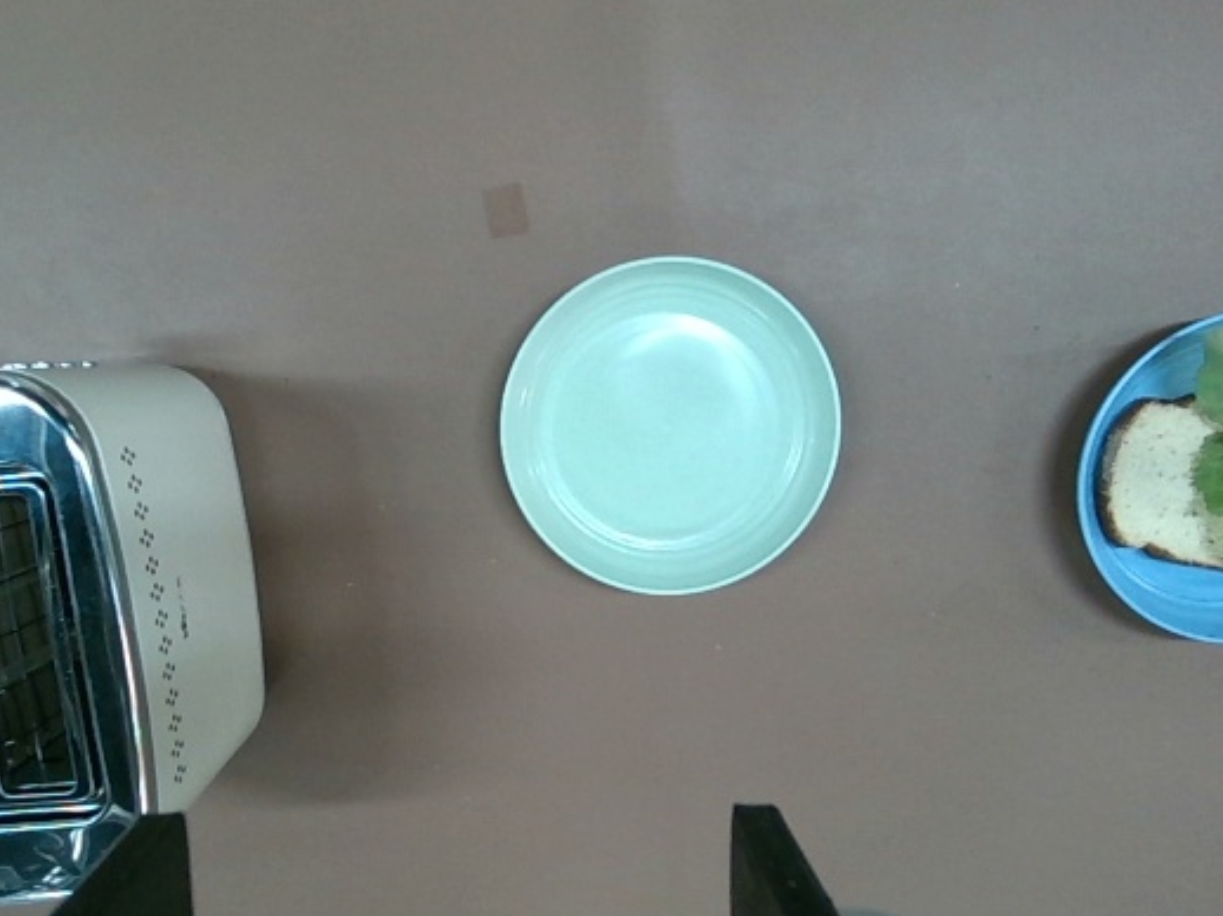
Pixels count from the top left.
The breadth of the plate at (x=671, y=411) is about 19.9 centimetres.
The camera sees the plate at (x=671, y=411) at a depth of 55.1 centimetres.
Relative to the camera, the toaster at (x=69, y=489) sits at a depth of 39.2 centimetres.
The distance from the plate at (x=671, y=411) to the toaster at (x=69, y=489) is 32.9 centimetres.
